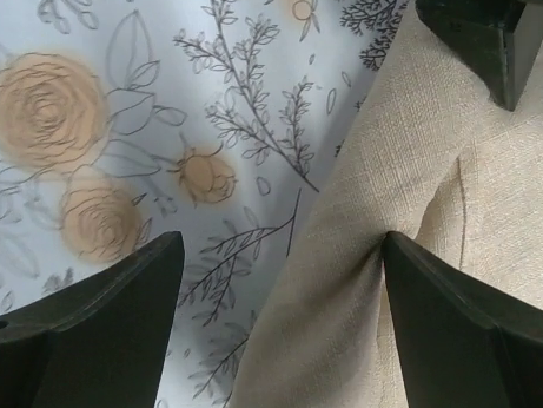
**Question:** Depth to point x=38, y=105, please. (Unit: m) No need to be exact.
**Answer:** 0.15 m

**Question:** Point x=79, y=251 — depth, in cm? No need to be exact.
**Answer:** 16 cm

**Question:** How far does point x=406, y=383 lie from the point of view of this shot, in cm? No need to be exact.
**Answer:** 12 cm

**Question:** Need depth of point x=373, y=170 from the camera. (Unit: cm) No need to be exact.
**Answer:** 14 cm

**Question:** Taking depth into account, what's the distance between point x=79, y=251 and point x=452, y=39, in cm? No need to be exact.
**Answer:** 14 cm

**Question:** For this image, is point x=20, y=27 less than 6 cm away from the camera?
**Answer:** no

